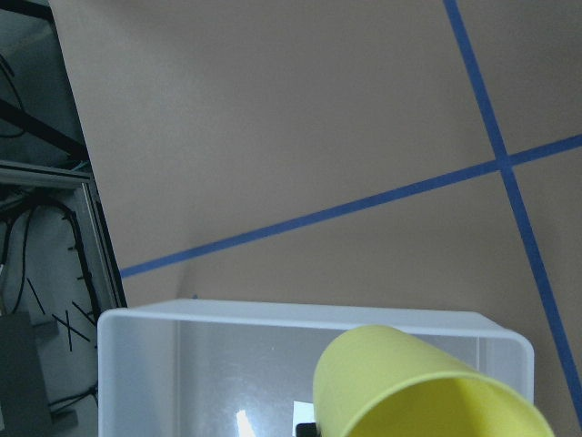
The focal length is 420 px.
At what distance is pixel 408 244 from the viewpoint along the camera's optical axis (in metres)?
0.383

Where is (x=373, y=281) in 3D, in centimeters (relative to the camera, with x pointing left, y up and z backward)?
(-7.6, -5.6, -39.2)

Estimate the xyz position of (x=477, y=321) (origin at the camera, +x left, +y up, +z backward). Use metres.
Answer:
(-0.140, -0.076, -0.318)

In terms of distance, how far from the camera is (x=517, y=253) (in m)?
0.360

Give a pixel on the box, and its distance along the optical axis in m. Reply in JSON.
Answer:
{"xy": [137, 373], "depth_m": 0.394}

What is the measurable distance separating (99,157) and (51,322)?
1104 millimetres

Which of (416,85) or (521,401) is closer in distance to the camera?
(521,401)

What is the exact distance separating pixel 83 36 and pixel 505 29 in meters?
0.432

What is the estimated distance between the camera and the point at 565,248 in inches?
13.82

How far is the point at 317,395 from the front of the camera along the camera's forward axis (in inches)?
7.03

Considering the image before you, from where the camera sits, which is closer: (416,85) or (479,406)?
(479,406)

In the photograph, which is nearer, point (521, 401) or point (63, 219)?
point (521, 401)

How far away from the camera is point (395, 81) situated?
1.264 ft

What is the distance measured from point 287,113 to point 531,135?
21.6 centimetres

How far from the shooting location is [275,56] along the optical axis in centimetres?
41.4

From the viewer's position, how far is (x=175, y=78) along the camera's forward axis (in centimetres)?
44.1

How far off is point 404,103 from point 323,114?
0.075 metres

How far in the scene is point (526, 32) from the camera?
35.8 centimetres
